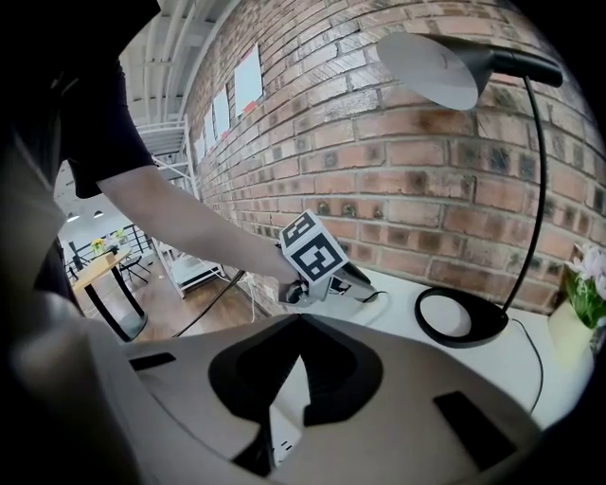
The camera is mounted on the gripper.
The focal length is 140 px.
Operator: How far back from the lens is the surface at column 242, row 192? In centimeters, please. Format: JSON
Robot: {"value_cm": 66.5}
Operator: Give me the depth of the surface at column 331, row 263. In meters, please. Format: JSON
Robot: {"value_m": 0.180}
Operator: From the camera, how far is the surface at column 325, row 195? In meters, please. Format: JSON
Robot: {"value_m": 0.375}
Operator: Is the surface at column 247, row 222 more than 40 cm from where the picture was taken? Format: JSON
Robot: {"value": true}
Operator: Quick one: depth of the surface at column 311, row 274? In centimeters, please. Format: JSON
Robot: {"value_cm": 18.4}
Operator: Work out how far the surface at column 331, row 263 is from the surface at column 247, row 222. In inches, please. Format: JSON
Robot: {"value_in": 25.8}
